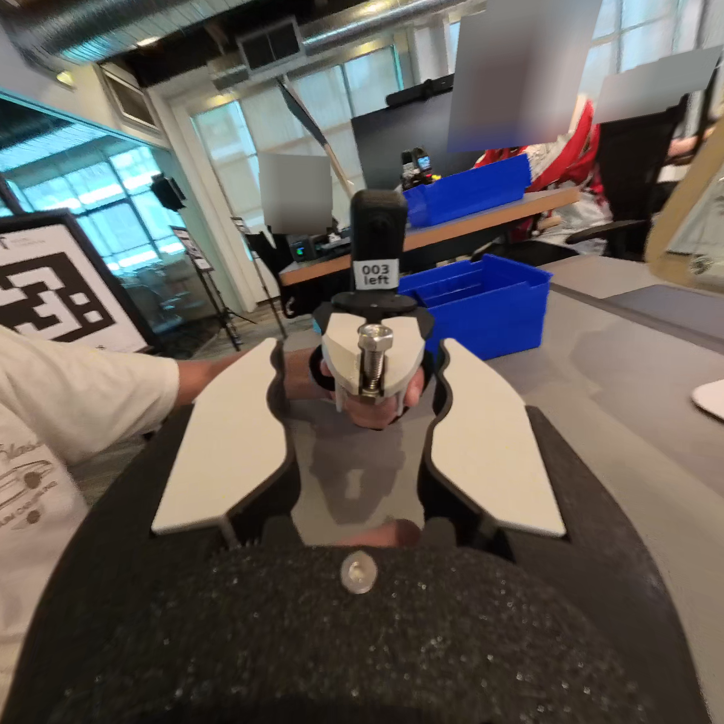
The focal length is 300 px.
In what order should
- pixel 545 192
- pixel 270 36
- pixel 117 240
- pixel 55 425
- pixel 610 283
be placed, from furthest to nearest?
pixel 117 240, pixel 270 36, pixel 545 192, pixel 610 283, pixel 55 425

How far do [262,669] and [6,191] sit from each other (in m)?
1.830

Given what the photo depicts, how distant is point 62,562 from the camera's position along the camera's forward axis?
5.4 centimetres

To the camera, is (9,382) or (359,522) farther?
(9,382)

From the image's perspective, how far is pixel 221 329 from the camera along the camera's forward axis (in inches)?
171.02

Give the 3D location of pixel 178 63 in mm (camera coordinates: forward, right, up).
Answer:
(3518, -2120, 3457)

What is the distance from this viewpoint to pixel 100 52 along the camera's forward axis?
254.9cm

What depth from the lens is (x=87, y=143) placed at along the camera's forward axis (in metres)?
3.595

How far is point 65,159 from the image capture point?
3.636 metres

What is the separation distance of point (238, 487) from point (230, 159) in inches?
218.62

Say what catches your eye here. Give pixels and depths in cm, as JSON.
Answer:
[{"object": "blue bin", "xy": [493, 309], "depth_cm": 39.0}, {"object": "bolt", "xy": [374, 362], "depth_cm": 15.5}]

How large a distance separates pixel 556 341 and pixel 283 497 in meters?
0.465

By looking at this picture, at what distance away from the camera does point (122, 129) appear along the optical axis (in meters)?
3.297

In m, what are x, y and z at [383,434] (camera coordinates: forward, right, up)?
(0.354, 0.025, -0.085)

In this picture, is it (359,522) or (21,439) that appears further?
(21,439)

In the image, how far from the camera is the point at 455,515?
2.67 inches

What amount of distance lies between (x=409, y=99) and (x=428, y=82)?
0.706ft

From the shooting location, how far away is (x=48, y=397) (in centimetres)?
36.9
